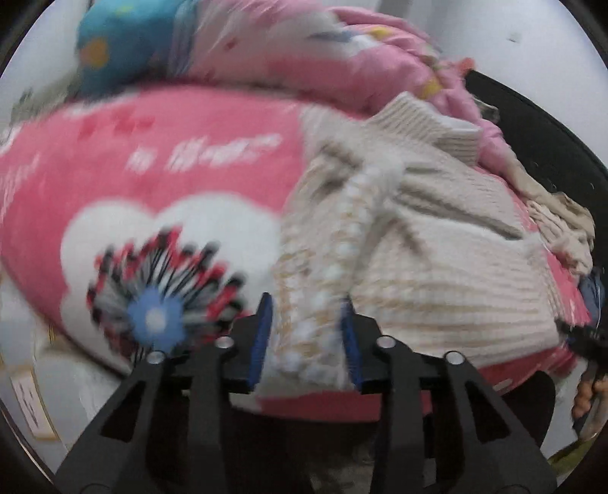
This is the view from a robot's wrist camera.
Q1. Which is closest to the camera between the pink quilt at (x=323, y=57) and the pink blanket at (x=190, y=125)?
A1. The pink blanket

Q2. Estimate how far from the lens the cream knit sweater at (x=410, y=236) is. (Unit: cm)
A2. Approx. 18.6 centimeters

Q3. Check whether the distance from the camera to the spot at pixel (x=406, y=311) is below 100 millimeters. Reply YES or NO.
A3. NO

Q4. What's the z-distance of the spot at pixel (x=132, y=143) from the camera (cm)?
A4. Approx. 22.7 centimeters

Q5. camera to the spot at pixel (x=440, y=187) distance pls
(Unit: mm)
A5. Approx. 251 millimeters

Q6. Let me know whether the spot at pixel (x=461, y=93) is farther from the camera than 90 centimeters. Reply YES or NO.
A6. NO

